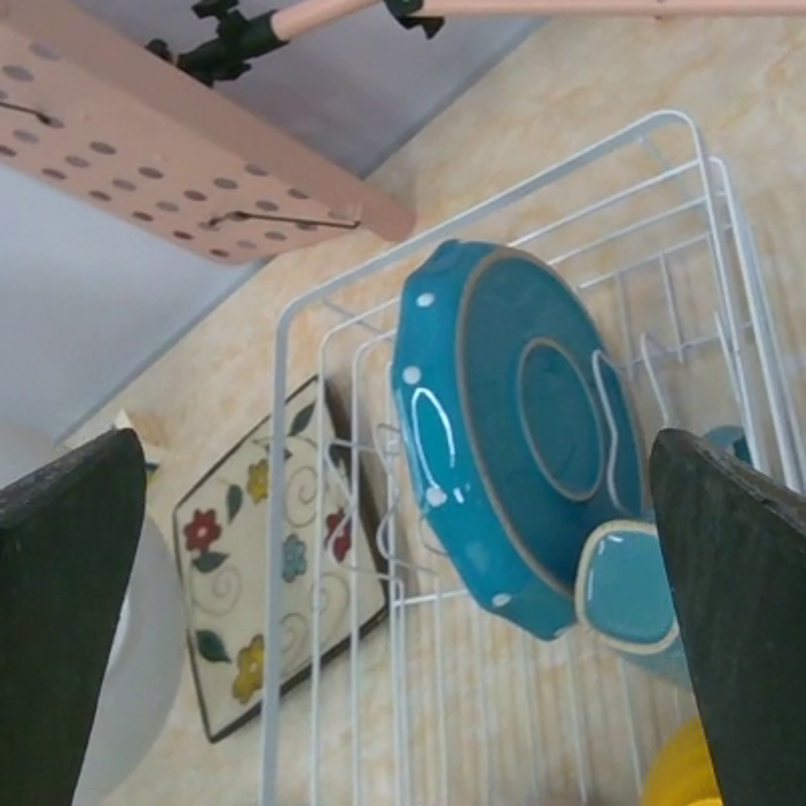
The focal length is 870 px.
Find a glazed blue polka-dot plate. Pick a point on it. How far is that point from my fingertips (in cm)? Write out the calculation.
Where the fingertips would meet: pixel (397, 450), depth ≈ 14.9 cm
Glazed blue polka-dot plate: pixel (523, 443), depth ≈ 37.6 cm
Forward = object depth − fingertip depth = 37.6 − 14.9 = 22.7 cm
Right of the fingertips ≈ 4.8 cm
Down from the fingertips ≈ 2.8 cm
Total distance = √(forward² + right² + down²) = √(22.7² + 4.8² + 2.8²) = 23.4 cm
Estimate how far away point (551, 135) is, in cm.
63.0
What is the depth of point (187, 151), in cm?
65.3
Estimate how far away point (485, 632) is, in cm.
53.7
